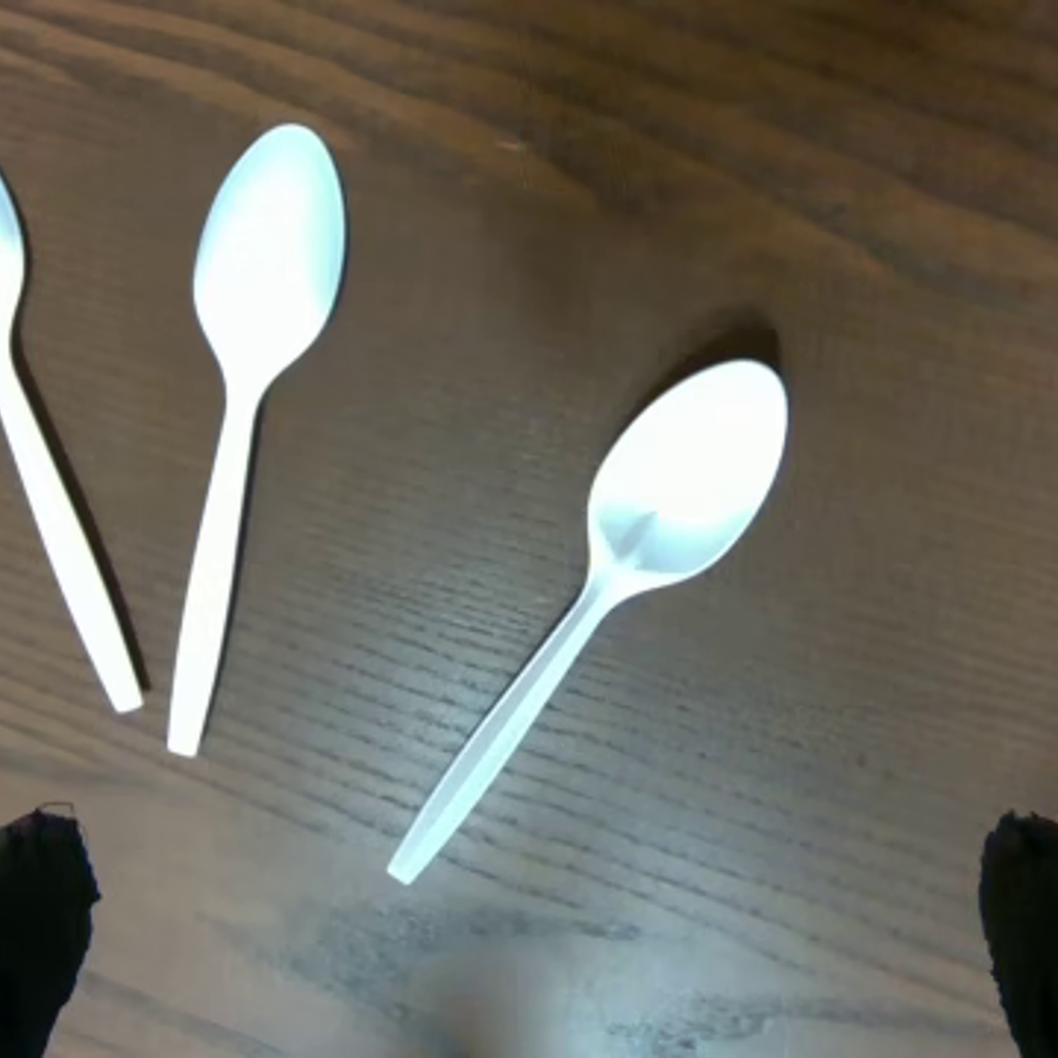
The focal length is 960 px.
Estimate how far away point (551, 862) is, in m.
0.261
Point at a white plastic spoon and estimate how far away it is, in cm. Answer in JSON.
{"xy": [689, 468], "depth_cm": 22.8}
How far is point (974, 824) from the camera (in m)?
0.247
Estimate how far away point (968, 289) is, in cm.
22.6
